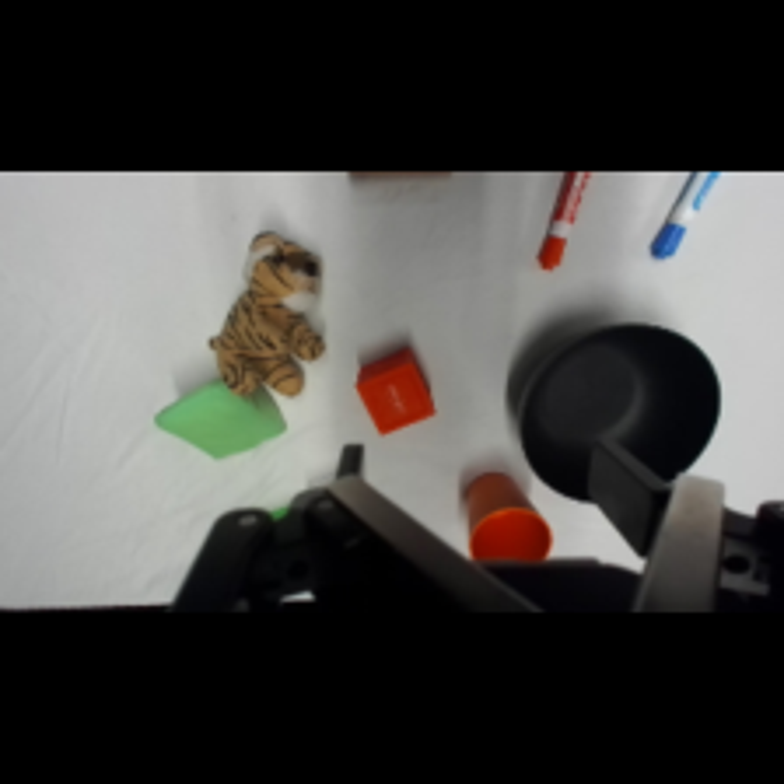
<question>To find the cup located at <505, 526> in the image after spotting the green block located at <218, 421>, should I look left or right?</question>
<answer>right</answer>
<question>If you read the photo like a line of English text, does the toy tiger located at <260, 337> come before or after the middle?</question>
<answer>before</answer>
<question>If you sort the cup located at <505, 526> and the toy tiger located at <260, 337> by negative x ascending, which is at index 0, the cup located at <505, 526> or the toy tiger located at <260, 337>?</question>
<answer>the cup</answer>
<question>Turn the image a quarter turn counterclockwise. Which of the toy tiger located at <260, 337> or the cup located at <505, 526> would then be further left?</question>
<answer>the toy tiger</answer>
